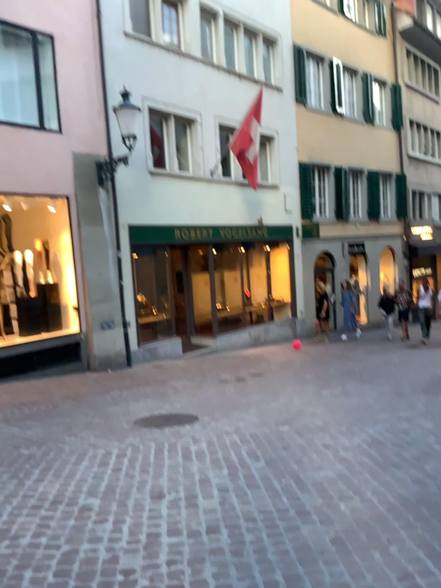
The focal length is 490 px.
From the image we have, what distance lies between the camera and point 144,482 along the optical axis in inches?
133

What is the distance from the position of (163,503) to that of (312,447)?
1.47 metres

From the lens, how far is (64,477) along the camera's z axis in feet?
11.5

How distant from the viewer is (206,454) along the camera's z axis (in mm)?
3924

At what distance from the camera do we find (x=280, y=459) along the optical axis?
375 cm

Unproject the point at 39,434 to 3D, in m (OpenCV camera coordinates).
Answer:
(-1.69, 1.38, 4.61)

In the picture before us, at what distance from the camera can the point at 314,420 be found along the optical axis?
476cm

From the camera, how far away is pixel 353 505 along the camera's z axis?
2914 millimetres

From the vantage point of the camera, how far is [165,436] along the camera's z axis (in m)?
4.45

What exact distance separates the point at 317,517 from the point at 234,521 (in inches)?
18.6

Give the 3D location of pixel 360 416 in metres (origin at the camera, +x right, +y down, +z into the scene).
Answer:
(1.38, 1.25, 4.81)

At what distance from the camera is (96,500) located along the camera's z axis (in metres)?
3.10

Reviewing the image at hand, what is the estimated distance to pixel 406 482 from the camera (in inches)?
126

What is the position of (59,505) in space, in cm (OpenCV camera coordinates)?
(-99, 135, 305)
